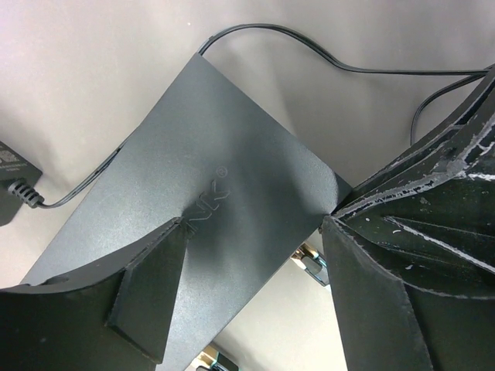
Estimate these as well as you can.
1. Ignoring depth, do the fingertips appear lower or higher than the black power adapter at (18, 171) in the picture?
Lower
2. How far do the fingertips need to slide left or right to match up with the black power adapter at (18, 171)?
Left by 13.1 centimetres
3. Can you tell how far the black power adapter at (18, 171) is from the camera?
16.6 centimetres
